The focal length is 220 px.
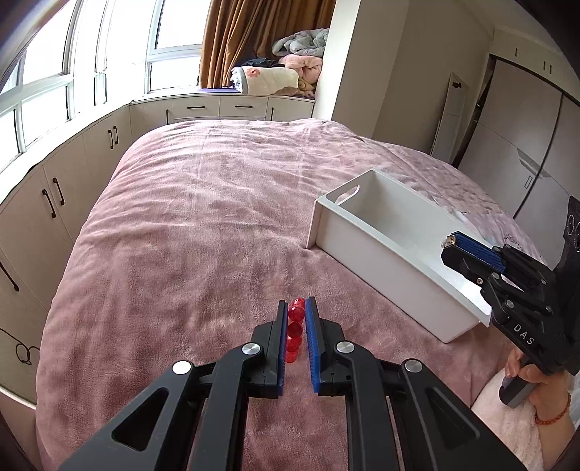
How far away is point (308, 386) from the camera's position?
213 millimetres

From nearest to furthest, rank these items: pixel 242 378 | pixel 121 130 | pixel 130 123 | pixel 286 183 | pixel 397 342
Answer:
pixel 242 378, pixel 397 342, pixel 286 183, pixel 121 130, pixel 130 123

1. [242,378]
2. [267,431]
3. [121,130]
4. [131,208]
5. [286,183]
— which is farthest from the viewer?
[121,130]

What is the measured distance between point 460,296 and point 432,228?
0.600ft

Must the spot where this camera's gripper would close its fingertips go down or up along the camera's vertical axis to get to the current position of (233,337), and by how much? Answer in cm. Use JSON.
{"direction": "down", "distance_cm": 6.3}

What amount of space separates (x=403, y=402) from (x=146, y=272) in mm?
310

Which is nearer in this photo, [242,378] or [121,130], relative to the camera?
[242,378]

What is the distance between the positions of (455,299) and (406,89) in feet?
6.111

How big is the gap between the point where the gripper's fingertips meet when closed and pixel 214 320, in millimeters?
152

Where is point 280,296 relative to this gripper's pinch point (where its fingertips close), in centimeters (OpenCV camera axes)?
(-1.5, 2.4, 15.2)

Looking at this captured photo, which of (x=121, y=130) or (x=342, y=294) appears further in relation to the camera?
(x=121, y=130)

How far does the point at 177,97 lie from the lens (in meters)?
1.156

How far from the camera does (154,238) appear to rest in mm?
295

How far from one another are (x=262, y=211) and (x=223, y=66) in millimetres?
1885

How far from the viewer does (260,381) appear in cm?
6.3

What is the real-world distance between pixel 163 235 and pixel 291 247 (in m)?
0.202

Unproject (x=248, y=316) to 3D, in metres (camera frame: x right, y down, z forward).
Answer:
(-0.053, 0.079, 0.256)

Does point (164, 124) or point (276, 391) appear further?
point (164, 124)

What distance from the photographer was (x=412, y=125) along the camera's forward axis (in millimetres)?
1543

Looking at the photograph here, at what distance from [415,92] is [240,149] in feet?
5.710

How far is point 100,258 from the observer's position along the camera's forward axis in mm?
250

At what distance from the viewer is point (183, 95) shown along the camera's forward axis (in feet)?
3.816

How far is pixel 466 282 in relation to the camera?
0.328m

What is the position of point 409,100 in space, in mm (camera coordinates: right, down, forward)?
(969, -1240, 1348)

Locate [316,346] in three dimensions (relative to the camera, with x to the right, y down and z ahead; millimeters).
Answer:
(9, 36, 79)

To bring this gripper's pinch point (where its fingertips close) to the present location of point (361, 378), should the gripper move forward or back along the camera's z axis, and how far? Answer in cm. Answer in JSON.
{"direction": "back", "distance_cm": 7.1}

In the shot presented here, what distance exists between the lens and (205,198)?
15.10 inches
